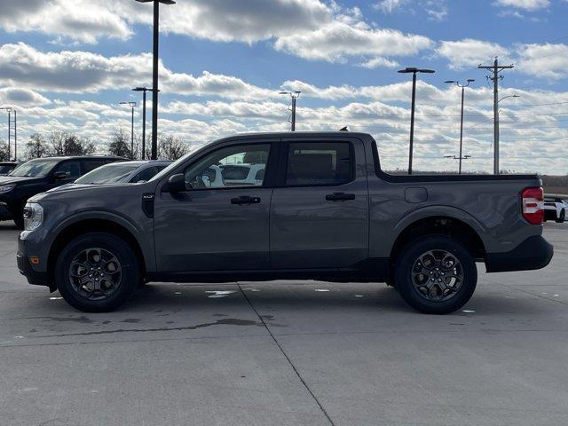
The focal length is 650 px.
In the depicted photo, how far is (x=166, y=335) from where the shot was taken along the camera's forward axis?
5.91 m

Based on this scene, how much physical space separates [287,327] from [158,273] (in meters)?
1.49

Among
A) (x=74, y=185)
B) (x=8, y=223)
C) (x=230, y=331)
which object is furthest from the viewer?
(x=8, y=223)

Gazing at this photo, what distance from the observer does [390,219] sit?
6.78 meters

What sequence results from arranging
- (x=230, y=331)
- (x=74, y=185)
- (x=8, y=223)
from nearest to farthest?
(x=230, y=331) → (x=74, y=185) → (x=8, y=223)

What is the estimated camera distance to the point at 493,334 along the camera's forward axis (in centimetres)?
610

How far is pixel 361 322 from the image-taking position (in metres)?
6.52

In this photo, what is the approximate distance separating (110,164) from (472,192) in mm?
9312

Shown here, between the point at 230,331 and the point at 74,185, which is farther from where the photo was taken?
the point at 74,185

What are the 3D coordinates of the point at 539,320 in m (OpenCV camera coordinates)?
(2.63, 1.11, 6.73)

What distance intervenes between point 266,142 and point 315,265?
1.40 m

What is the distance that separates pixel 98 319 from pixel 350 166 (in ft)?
9.89

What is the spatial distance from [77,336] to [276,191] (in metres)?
2.40

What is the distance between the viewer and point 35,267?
22.0ft

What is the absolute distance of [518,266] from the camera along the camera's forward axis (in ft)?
22.6

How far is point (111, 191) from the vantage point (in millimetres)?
6734

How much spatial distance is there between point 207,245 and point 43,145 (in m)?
79.0

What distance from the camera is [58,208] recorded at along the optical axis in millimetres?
6711

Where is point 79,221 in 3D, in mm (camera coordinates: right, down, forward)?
(-2104, 87, 6723)

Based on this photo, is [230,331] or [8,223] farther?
[8,223]

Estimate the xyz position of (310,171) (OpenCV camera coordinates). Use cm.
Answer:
(28, -44, 691)

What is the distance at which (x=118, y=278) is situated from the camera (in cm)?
675
